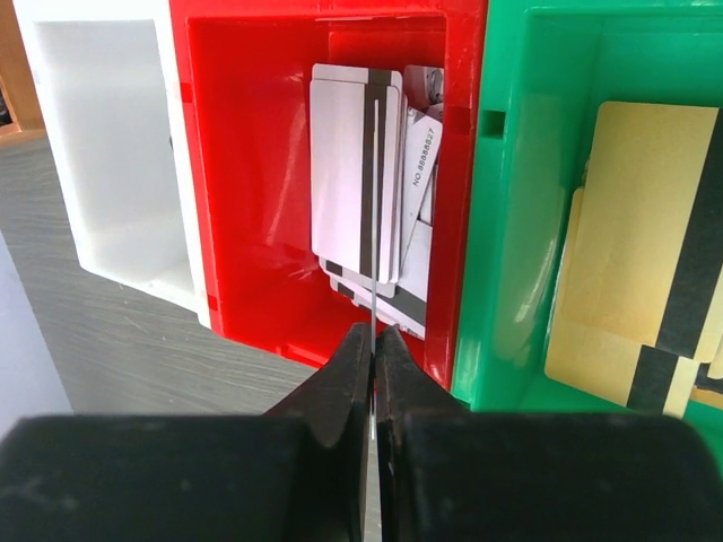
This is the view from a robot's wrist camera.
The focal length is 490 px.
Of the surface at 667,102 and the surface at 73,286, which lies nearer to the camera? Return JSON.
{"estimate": "surface at 667,102"}
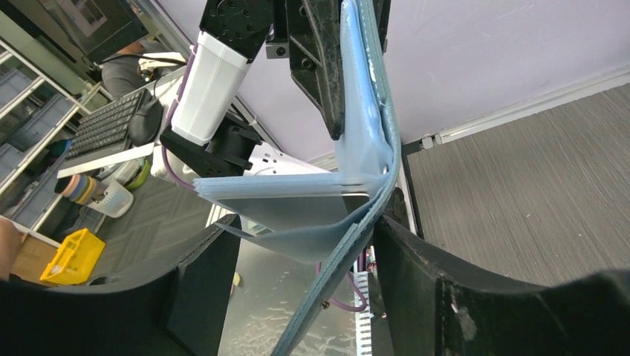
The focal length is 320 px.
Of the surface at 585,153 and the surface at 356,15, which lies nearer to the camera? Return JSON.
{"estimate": "surface at 356,15"}
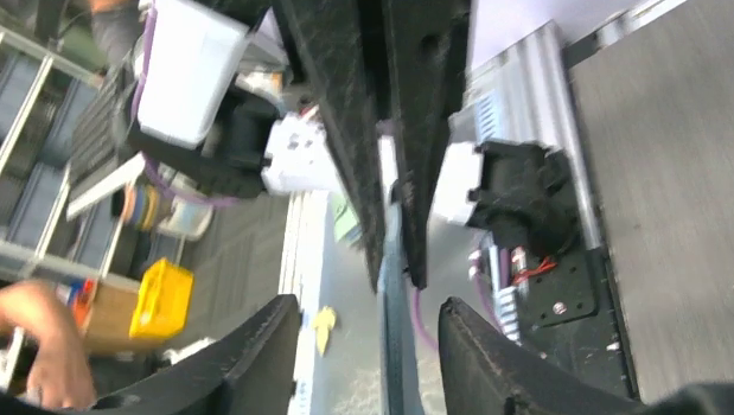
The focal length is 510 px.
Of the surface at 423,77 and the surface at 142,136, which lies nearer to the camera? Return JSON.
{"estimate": "surface at 423,77"}
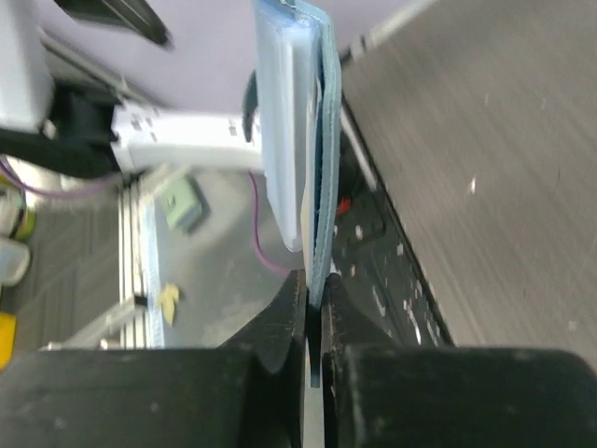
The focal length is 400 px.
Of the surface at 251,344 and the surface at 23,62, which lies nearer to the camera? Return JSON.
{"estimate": "surface at 251,344"}
